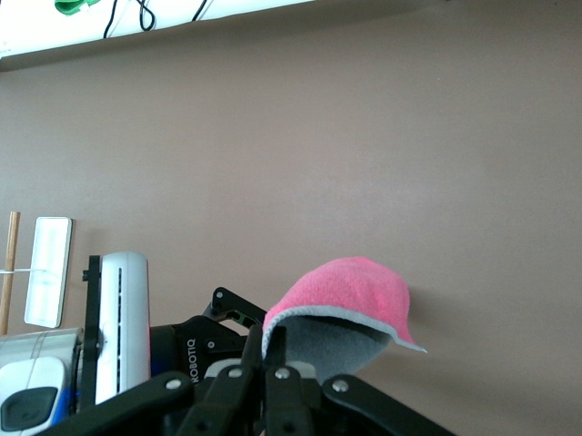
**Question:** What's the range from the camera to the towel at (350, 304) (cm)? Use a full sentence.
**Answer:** From the viewpoint of this photo, the towel at (350, 304) is 15.4 cm away.

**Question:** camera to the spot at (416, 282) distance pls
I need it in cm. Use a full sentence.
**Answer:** Looking through the camera, the spot at (416, 282) is about 50.5 cm away.

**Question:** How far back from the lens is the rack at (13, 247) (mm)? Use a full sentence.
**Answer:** Seen from the camera, the rack at (13, 247) lies at a depth of 822 mm.

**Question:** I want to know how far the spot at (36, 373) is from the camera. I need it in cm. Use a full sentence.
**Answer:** Measured from the camera, the spot at (36, 373) is 19.7 cm away.

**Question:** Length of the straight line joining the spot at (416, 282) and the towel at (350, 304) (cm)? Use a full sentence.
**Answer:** The distance from the spot at (416, 282) to the towel at (350, 304) is 38.6 cm.

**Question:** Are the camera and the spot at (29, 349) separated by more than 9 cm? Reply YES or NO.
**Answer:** YES

